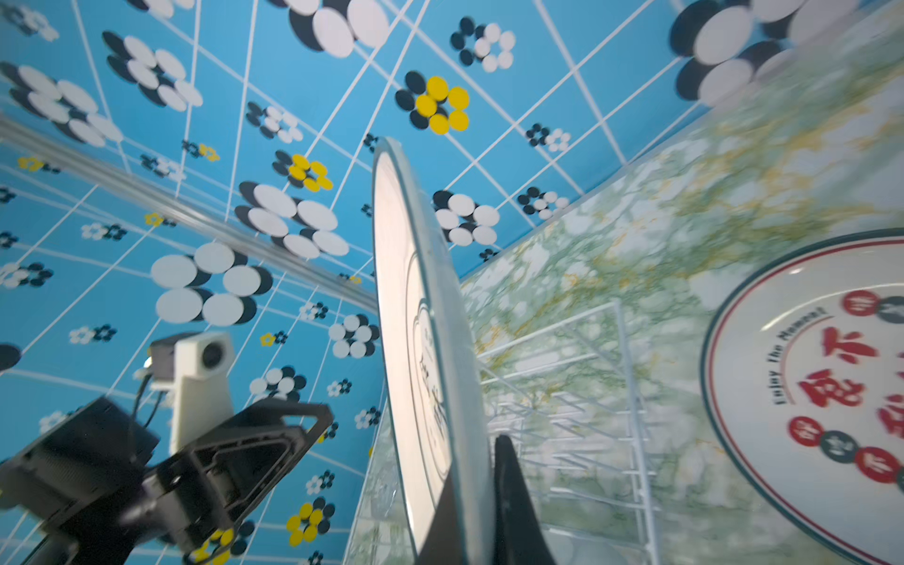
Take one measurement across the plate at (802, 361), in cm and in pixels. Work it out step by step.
Physical span ≈ 18.8 cm
Edge pixels: (802, 249), (802, 528)
Span in pixels = 528 − 249 = 279 px
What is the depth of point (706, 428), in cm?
27.3
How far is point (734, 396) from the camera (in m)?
0.256
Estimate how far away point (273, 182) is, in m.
0.682
